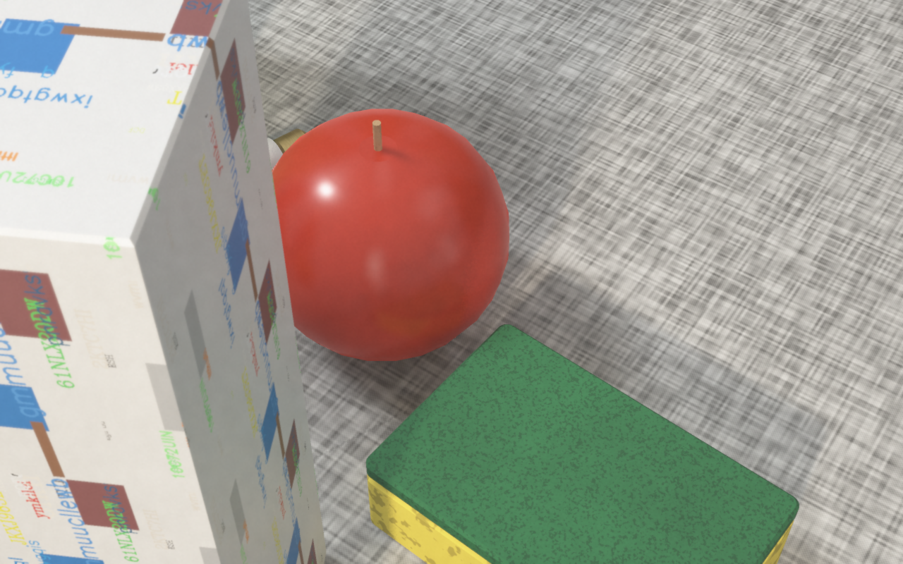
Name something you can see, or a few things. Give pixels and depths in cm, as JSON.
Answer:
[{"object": "sponge", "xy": [563, 474], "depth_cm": 35.4}]

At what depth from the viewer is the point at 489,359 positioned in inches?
15.00

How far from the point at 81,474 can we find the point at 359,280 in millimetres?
155

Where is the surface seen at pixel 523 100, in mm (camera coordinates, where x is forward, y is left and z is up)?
(509, -29, 73)

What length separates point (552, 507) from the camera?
0.347 m

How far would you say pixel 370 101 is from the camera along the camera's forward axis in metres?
0.508

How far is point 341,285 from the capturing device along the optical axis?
1.222 ft

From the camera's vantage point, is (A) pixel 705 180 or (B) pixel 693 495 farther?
(A) pixel 705 180

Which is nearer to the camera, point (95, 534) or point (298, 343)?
point (95, 534)

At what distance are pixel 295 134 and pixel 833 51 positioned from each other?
229 mm

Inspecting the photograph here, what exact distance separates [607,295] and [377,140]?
11.1 centimetres

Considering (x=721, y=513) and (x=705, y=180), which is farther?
(x=705, y=180)

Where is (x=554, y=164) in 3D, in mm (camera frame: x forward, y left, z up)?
(484, -39, 45)

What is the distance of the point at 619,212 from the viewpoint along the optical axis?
0.468 m

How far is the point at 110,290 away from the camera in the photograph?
18.4 centimetres

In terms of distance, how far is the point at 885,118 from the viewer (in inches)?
19.78

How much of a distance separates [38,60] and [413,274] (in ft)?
0.594

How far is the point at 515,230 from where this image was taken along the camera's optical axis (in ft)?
1.514
